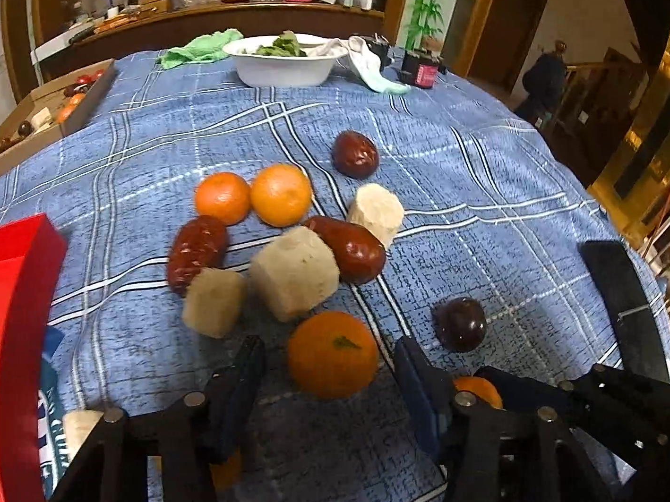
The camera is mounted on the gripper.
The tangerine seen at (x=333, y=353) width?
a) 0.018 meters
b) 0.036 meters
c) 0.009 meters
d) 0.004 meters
b) 0.036 meters
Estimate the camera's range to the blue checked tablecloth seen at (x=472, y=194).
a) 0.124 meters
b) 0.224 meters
b) 0.224 meters
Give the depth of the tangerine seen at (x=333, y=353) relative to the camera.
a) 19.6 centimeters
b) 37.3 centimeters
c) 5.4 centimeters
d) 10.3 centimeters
d) 10.3 centimeters
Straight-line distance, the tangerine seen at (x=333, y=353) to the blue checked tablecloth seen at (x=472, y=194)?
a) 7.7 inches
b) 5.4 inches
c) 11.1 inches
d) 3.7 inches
a) 7.7 inches
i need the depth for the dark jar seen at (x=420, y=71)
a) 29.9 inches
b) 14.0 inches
b) 14.0 inches
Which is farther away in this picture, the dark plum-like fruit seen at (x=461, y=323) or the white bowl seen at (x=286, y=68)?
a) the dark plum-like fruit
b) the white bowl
b) the white bowl
